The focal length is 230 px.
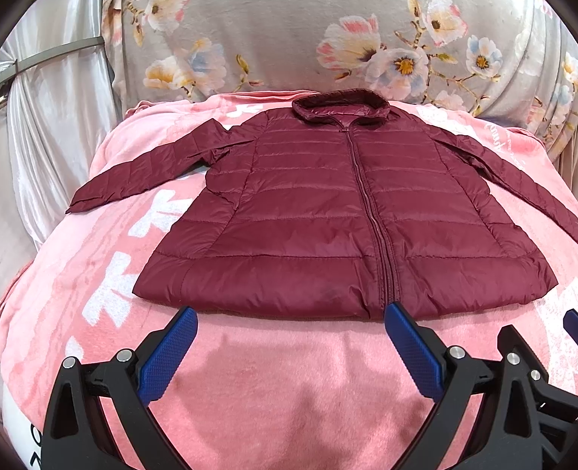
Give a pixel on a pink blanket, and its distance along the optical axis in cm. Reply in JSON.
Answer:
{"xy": [290, 388], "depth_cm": 15.6}

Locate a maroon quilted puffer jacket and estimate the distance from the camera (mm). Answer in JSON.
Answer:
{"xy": [339, 218], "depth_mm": 247}

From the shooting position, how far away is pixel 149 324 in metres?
0.199

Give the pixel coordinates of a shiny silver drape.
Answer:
(45,124)

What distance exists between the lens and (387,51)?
1.458ft

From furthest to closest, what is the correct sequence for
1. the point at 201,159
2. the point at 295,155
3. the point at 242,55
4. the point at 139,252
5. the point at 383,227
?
the point at 242,55 > the point at 201,159 > the point at 295,155 > the point at 139,252 > the point at 383,227

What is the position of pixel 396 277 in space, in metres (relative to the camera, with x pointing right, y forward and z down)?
(0.093, 0.182, 0.036)

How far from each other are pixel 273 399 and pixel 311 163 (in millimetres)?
329

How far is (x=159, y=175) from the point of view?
0.408 meters

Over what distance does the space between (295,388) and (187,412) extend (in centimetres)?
9.7

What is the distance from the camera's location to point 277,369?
0.168 m

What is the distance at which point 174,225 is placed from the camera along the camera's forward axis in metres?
0.278

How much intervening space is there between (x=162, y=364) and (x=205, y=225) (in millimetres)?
220

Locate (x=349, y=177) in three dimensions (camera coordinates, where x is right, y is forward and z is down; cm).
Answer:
(9.0, 33.1, -8.6)

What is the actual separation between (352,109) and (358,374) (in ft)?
1.826

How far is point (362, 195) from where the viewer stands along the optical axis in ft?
0.969

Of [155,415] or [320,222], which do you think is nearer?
[155,415]

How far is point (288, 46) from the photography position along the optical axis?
1.551 feet

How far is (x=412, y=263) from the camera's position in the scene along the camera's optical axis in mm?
190

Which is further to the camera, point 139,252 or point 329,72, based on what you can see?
point 329,72
